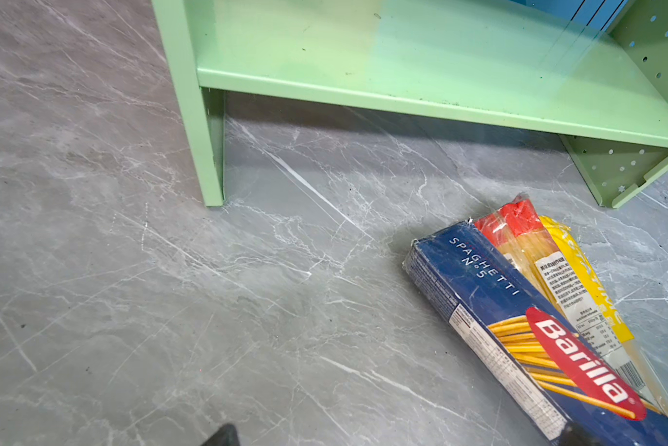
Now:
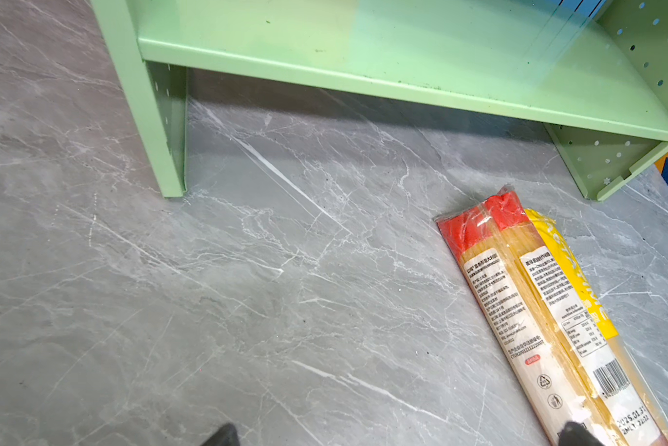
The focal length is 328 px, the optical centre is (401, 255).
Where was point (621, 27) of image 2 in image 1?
[633, 39]
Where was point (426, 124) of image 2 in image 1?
[442, 135]
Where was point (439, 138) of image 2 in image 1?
[456, 149]
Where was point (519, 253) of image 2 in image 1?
[533, 258]
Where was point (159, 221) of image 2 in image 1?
[201, 228]
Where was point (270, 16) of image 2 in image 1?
[305, 44]
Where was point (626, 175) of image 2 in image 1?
[641, 183]
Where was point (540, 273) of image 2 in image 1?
[554, 277]
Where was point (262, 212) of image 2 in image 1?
[292, 219]
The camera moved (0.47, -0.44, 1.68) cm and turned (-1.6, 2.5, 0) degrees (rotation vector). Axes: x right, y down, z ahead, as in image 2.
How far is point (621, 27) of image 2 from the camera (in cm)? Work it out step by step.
Same point in image 1: (633, 39)
Lens distortion: small, but non-square pixels can throw off triangulation
Depth ≈ 41.7 cm
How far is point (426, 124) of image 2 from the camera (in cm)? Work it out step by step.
Same point in image 1: (442, 135)
Lens distortion: small, but non-square pixels can throw off triangulation
Depth ≈ 41.0 cm
